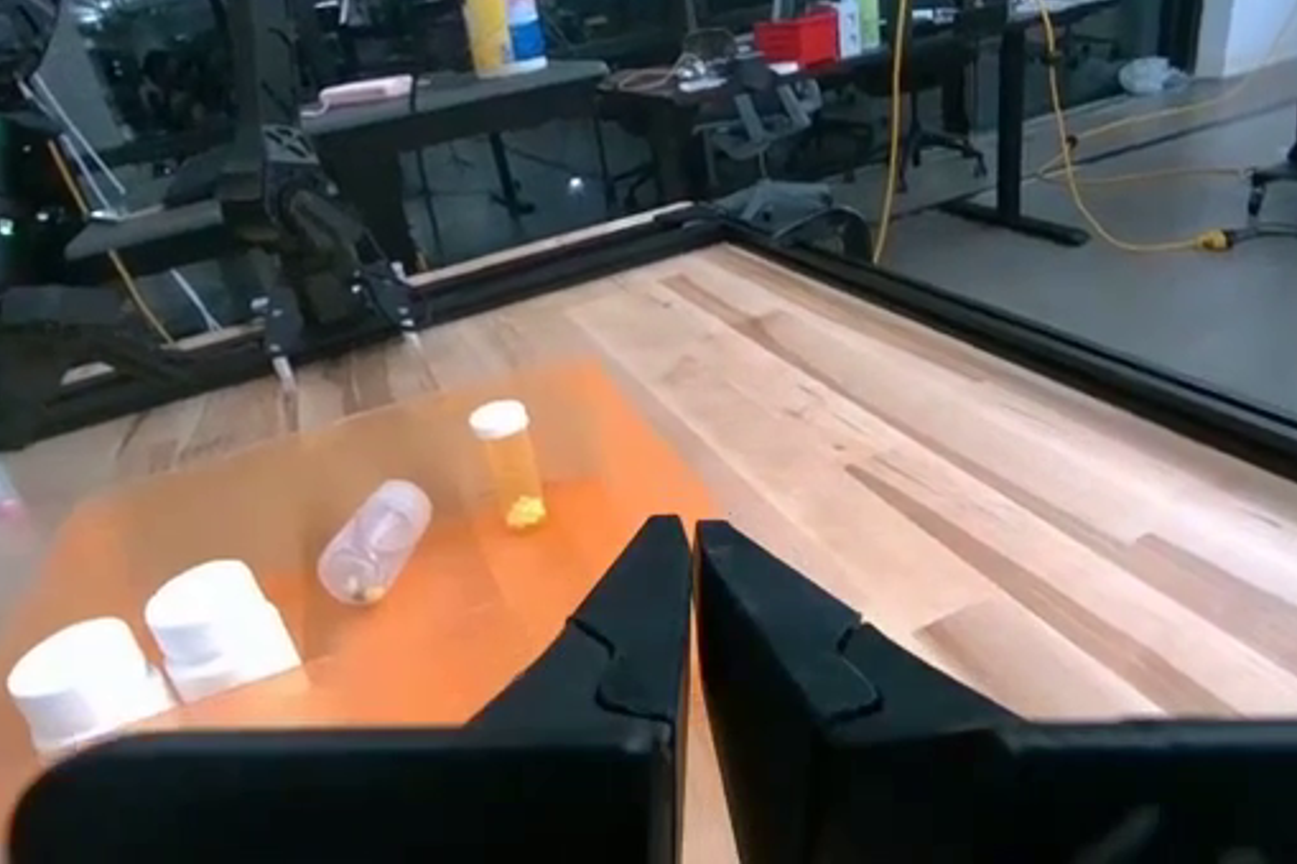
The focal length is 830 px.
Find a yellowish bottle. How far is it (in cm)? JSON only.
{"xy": [500, 416], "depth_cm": 39.8}
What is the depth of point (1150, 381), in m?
0.416
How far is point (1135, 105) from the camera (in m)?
4.594
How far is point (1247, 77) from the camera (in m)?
4.667
